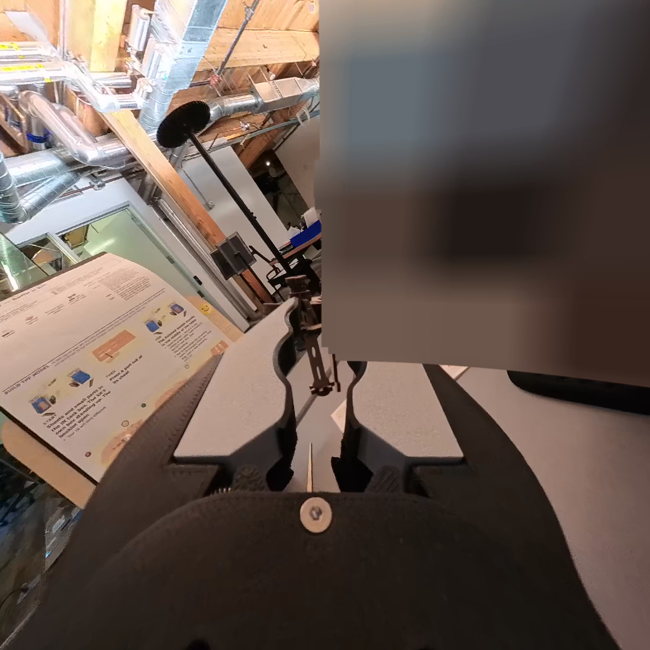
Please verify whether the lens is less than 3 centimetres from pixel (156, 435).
no
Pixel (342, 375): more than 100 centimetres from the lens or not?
no
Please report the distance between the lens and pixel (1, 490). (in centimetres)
Estimated at 378.8 centimetres.
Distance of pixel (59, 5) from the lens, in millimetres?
That's 2042 millimetres.
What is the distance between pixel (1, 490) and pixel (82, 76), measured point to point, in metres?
approx 5.243 metres
